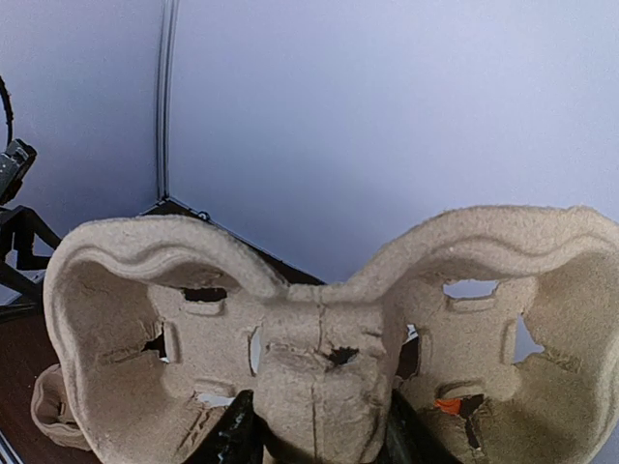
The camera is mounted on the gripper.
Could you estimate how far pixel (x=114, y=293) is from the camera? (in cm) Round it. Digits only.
11
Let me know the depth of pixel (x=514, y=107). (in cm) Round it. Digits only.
45
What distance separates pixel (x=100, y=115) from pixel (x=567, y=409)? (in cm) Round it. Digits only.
85
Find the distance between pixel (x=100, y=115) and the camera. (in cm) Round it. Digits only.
61
